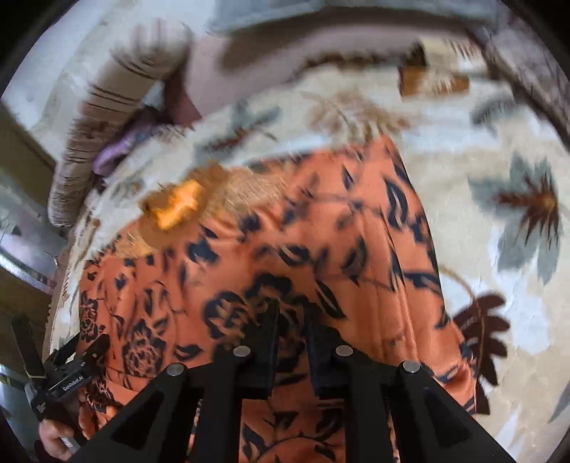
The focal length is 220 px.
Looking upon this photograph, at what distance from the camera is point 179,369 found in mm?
65

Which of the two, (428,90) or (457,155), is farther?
(428,90)

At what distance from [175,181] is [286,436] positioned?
0.33 meters

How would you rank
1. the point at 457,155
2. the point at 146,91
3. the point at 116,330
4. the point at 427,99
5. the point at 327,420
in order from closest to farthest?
1. the point at 327,420
2. the point at 457,155
3. the point at 116,330
4. the point at 427,99
5. the point at 146,91

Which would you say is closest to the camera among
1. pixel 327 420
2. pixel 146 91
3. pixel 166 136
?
pixel 327 420

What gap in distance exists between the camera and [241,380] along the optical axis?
0.07m

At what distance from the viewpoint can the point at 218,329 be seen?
13.5cm

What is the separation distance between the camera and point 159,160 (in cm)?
35.2

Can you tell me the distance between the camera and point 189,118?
1.243ft

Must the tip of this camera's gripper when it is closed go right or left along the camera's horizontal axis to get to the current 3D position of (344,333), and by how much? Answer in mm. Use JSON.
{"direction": "right", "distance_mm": 31}

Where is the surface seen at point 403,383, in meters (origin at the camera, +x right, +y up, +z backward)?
(0.040, -0.046, -0.059)

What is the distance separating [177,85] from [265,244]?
0.45 metres

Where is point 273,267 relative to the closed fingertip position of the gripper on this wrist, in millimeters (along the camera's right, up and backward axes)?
(-12, 26, -18)

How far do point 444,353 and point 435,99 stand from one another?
12.38 inches

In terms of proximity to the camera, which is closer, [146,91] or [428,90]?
[428,90]

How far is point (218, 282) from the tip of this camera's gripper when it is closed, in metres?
0.06

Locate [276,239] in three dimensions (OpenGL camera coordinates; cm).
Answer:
(-0.9, 0.8, -15.4)

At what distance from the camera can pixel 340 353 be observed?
7.6cm

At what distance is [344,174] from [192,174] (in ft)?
0.60

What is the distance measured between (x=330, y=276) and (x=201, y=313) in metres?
0.09

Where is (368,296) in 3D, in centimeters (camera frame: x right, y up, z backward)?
(4.5, -2.5, -11.6)

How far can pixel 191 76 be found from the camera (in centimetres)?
31.0

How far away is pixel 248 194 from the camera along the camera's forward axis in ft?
0.62

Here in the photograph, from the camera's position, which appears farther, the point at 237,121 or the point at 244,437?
the point at 237,121

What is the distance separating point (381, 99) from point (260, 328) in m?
0.30

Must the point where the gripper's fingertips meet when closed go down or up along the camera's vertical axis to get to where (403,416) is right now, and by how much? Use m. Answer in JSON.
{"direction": "down", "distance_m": 0.018}

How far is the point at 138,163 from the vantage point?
0.38 meters
